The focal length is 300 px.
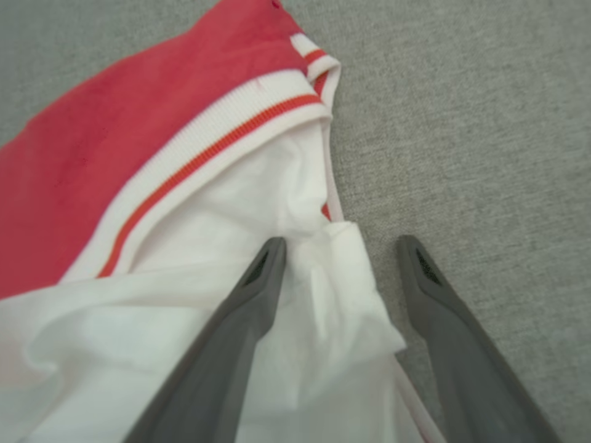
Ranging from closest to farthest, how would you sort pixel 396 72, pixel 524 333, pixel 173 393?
pixel 173 393, pixel 524 333, pixel 396 72

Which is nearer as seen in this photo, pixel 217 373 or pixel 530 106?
pixel 217 373

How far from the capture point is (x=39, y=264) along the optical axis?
11.4 centimetres

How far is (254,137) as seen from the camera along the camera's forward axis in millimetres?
86

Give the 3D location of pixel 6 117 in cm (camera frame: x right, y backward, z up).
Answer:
(-12.6, -14.0, 4.5)

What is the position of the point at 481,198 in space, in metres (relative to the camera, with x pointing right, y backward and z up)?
(0.058, -0.088, 0.007)

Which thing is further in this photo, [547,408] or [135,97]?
[135,97]

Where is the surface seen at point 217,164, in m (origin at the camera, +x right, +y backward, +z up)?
(-0.022, -0.088, 0.016)

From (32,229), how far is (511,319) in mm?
164

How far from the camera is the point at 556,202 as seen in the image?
8.3cm

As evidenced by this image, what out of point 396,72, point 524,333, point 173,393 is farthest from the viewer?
point 396,72

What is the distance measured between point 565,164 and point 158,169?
124 mm

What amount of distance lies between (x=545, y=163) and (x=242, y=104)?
0.094 meters

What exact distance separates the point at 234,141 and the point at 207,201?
2.1cm

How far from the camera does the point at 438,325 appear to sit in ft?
0.232

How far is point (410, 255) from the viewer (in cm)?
8.5

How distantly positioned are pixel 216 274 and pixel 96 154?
61mm

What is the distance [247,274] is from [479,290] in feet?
0.222

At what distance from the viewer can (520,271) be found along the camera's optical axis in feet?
0.271

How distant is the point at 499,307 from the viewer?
83 mm

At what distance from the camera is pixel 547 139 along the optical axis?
87 mm

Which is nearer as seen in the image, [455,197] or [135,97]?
[455,197]

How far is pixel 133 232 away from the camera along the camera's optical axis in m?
0.097
